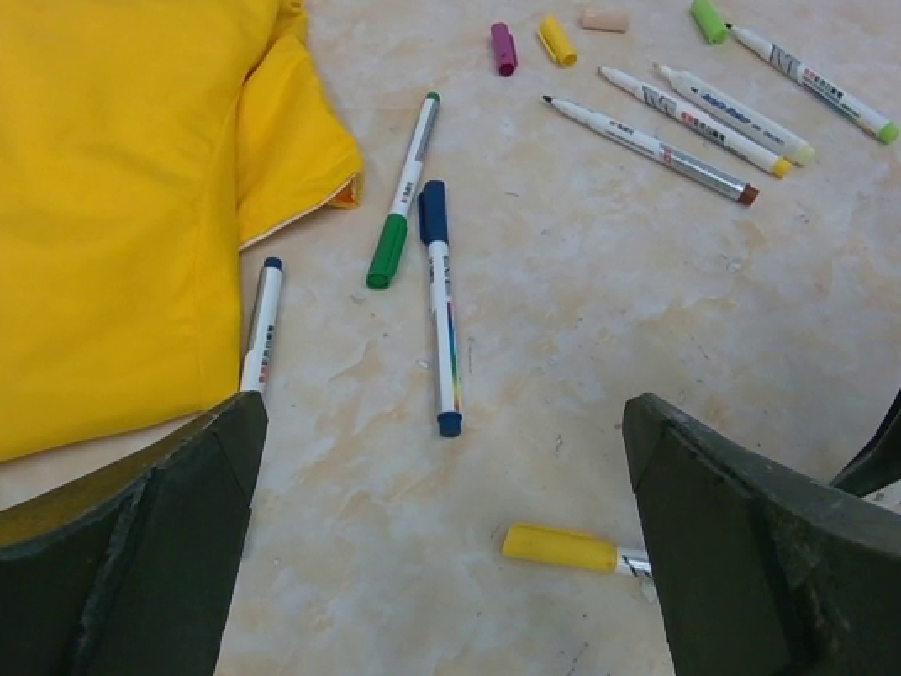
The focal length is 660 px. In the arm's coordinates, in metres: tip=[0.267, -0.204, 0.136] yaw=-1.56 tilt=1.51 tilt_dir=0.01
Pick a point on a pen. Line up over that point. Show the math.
Pen: pixel (394, 232)
Spot straight below the gripper: (441, 570)
Gap right in the image ≈ -0.025 m
Gap up in the image ≈ 0.156 m
Image right, in the arm's axes = (cos(yaw), sin(yaw)) = (cos(-1.56), sin(-1.56)) = (0.011, -1.000)
Image up, in the arm's axes = (-sin(yaw), cos(yaw)) = (1.000, 0.011)
Move = gap right · image right + gap up · image up = -0.025 · (0.011, -1.000) + 0.156 · (1.000, 0.011) = (0.156, 0.027) m
New position = tip + move = (0.267, -0.204) + (0.156, 0.027) = (0.423, -0.177) m
Distance to move = √(0.156² + 0.027²) = 0.158 m
Lined up already (within 0.02 m)? 0.158 ≥ 0.02, so no
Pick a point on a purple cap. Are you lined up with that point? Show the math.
Purple cap: pixel (503, 39)
Spot straight below the gripper: (441, 570)
Gap right in the image ≈ 0.035 m
Gap up in the image ≈ 0.323 m
Image right, in the arm's axes = (cos(yaw), sin(yaw)) = (cos(-1.56), sin(-1.56)) = (0.011, -1.000)
Image up, in the arm's axes = (-sin(yaw), cos(yaw)) = (1.000, 0.011)
Move = gap right · image right + gap up · image up = 0.035 · (0.011, -1.000) + 0.323 · (1.000, 0.011) = (0.323, -0.031) m
New position = tip + move = (0.267, -0.204) + (0.323, -0.031) = (0.590, -0.235) m
Distance to move = √(0.323² + (-0.031)²) = 0.324 m
Lined up (within 0.02 m)? 0.324 ≥ 0.02, so no
